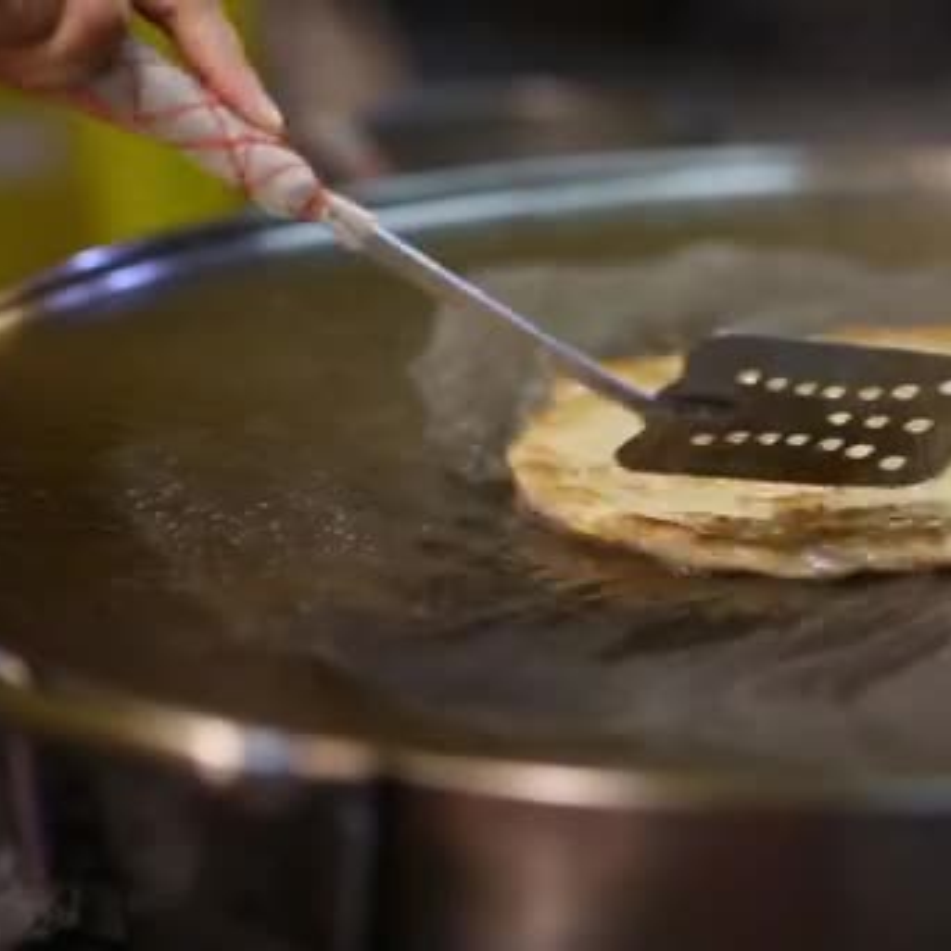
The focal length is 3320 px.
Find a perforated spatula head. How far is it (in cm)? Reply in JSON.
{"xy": [818, 412], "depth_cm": 86.1}
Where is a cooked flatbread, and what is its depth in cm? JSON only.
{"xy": [843, 526], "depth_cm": 80.9}
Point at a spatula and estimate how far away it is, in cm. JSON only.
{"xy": [685, 415], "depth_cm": 87.6}
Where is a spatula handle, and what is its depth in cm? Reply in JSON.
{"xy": [304, 196], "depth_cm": 83.6}
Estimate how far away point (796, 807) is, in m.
0.650
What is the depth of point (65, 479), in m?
0.852
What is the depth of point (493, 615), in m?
0.782
